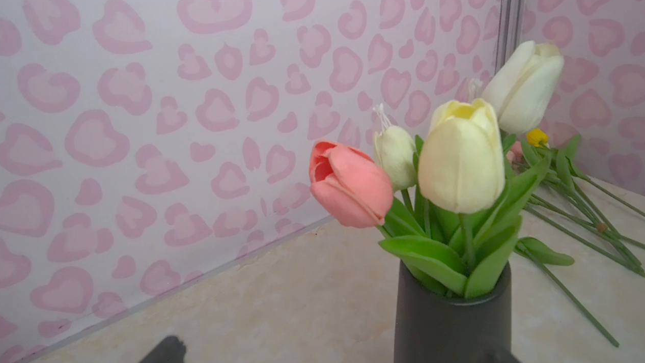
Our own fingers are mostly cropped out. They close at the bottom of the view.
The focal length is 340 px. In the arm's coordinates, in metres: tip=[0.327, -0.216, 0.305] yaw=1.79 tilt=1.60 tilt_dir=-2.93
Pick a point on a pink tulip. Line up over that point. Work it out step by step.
Pink tulip: at (350, 183)
Spot straight below the gripper: below the picture
Gap right in the picture ≈ 0.014 m
Gap up in the picture ≈ 0.064 m
Picture right, in the arm's axes = (cos(yaw), sin(yaw)) = (cos(1.79), sin(1.79)) = (-0.217, 0.976)
Picture up, in the arm's axes = (-sin(yaw), cos(yaw)) = (-0.976, -0.217)
Move = gap right × picture right + gap up × picture up = 0.014 × (-0.217, 0.976) + 0.064 × (-0.976, -0.217) = (-0.066, 0.000) m
Target = tip + move = (0.327, -0.216) + (-0.066, 0.000) = (0.261, -0.216) m
Length of the move = √((-0.066)² + 0.000²) = 0.066 m
Lined up already (within 0.02 m)? 0.066 ≥ 0.02, so no
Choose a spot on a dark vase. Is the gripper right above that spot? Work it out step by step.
Dark vase: at (448, 331)
Spot straight below the gripper: below the picture
Gap right in the picture ≈ 0.068 m
Gap up in the picture ≈ 0.086 m
Picture right, in the arm's axes = (cos(yaw), sin(yaw)) = (cos(1.79), sin(1.79)) = (-0.217, 0.976)
Picture up, in the arm's axes = (-sin(yaw), cos(yaw)) = (-0.976, -0.217)
Move = gap right × picture right + gap up × picture up = 0.068 × (-0.217, 0.976) + 0.086 × (-0.976, -0.217) = (-0.099, 0.048) m
Target = tip + move = (0.327, -0.216) + (-0.099, 0.048) = (0.228, -0.168) m
Length of the move = √((-0.099)² + 0.048²) = 0.110 m
Lined up (within 0.02 m)? 0.110 ≥ 0.02, so no
